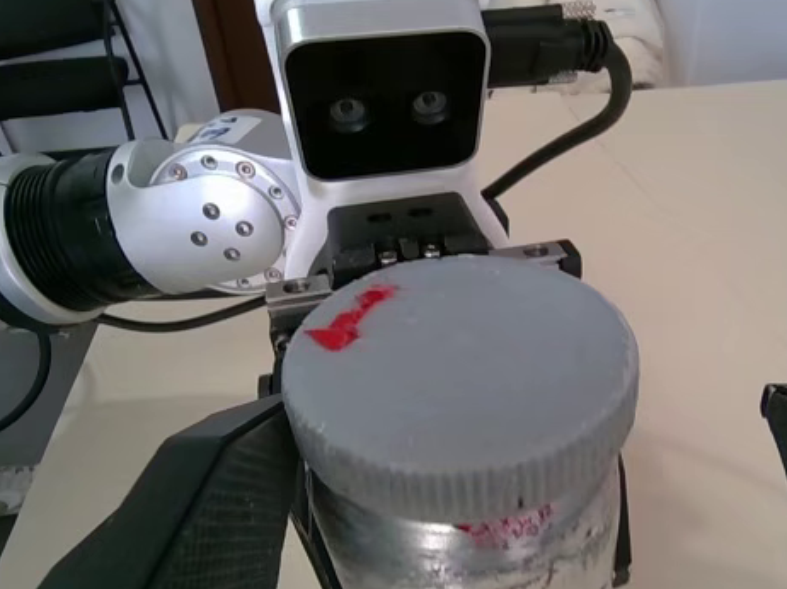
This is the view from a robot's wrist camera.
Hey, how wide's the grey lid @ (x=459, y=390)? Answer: 4.6 centimeters.
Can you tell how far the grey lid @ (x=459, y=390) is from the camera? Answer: 8.5 centimeters.
